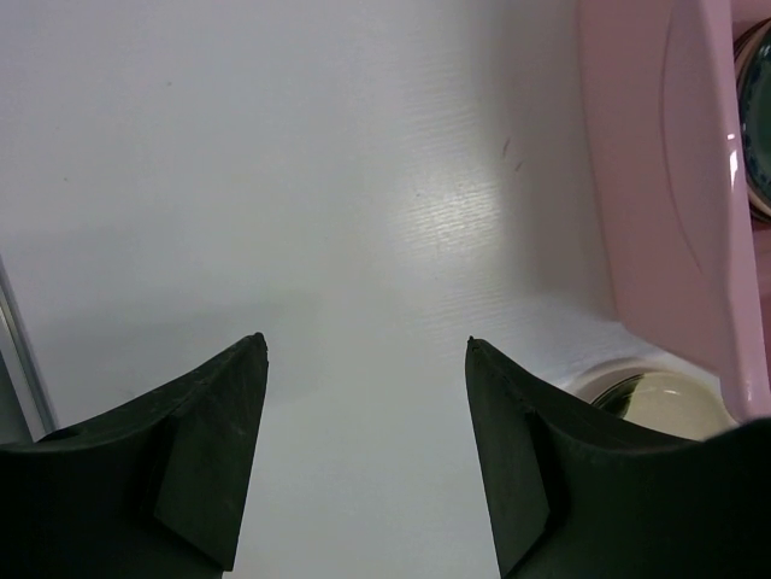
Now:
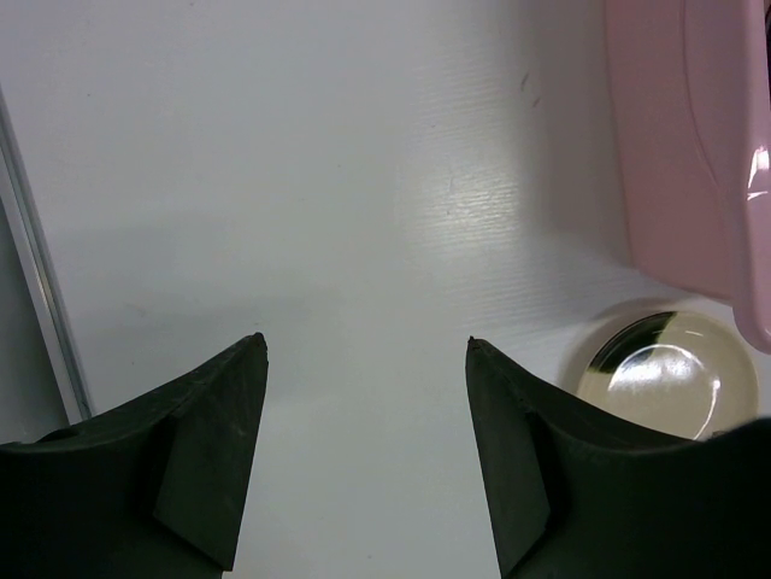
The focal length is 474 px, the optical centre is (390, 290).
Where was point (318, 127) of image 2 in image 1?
[303, 201]
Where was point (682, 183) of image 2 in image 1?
[665, 260]
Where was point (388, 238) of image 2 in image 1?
[377, 307]
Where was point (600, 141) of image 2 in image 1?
[582, 203]
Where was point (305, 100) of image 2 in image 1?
[288, 175]
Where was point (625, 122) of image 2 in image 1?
[606, 186]
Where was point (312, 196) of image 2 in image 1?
[299, 269]
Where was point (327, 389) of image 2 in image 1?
[321, 458]
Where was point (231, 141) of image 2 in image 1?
[215, 219]
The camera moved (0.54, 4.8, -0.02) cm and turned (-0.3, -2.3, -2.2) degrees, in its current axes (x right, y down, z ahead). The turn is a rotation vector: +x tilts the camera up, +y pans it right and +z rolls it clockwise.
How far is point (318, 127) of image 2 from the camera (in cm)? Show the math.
In image 1: (303, 201)
Lens distortion: small
Corrected for the turn = (303, 201) rotated by (0.3, 2.3, 2.2) degrees = (326, 196)
Disparity in y = 196 - 127 = 69 px
Pixels from centre = 196 - 290 = -94 px
Depth = (focal length * move down - pixels from centre * move ahead) / disparity = (474 * 4.8 - (-94) * (-0.02)) / 69 = (2275.2 - 1.88) / 69 = 2273.32 / 69 = 32.9 cm
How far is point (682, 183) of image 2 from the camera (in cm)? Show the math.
In image 1: (665, 260)
Lens distortion: small
Corrected for the turn = (665, 260) rotated by (0.3, 2.3, 2.2) degrees = (692, 268)
Disparity in y = 268 - 183 = 85 px
Pixels from centre = 268 - 290 = -22 px
Depth = (focal length * move down - pixels from centre * move ahead) / disparity = (474 * 4.8 - (-22) * (-0.02)) / 85 = (2275.2 - 0.44) / 85 = 2274.76 / 85 = 26.8 cm
